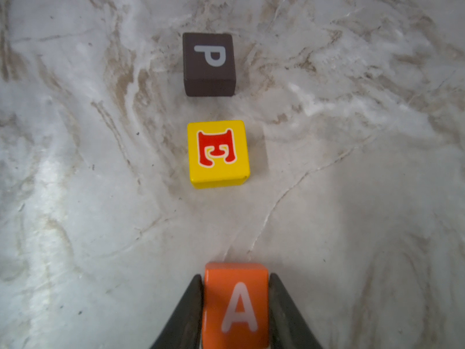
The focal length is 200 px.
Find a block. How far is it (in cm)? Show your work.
Location: (208, 52)
Edges: (183, 64), (234, 63)
Size in pixels = √((234 − 183)² + (64 − 63)²) = 51 px
Actual size ≈ 2.8 cm
Distance = focal length × actual size / size in pixels = 200 × 2.8 / 51 = 11.0 cm
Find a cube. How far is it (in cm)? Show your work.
Location: (217, 144)
Edges: (188, 156), (247, 151)
Size in pixels = √((247 − 188)² + (156 − 151)²) = 59 px
Actual size ≈ 2.8 cm
Distance = focal length × actual size / size in pixels = 200 × 2.8 / 59 = 9.5 cm
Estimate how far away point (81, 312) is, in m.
0.089
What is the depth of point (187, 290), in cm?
8.2
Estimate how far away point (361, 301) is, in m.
0.106
